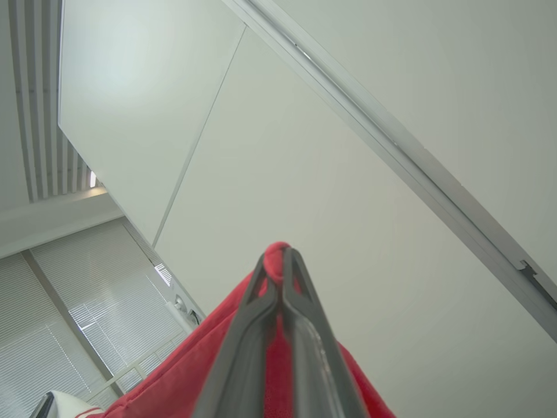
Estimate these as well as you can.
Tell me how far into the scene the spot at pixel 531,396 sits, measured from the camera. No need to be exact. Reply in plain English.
Roughly 52 centimetres.
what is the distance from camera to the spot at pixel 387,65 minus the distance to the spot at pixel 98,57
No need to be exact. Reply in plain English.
Estimated -51 centimetres.
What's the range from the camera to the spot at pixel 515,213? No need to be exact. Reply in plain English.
Depth: 48 centimetres.
